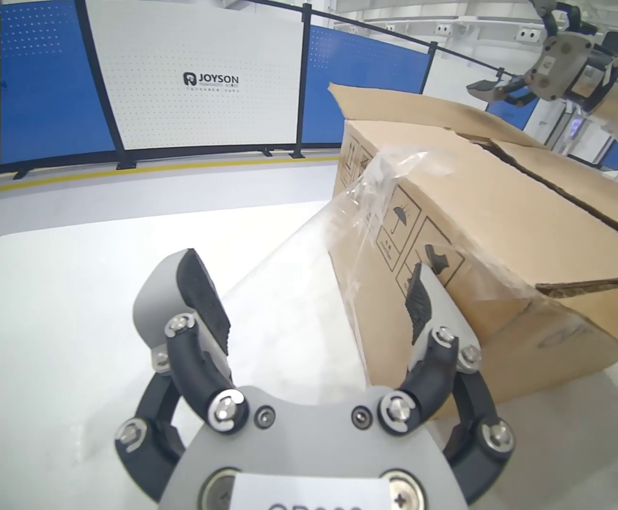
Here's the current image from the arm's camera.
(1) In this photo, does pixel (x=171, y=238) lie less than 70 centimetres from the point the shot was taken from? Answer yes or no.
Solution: Yes.
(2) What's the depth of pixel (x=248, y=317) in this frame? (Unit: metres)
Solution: 0.234 metres.
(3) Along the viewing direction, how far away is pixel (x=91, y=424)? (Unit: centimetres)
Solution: 15.3 centimetres.
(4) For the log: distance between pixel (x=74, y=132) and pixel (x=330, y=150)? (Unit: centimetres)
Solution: 217.3 centimetres.
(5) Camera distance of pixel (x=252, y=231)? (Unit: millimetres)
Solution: 342 millimetres.
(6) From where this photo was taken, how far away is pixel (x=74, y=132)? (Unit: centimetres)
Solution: 147.8 centimetres.
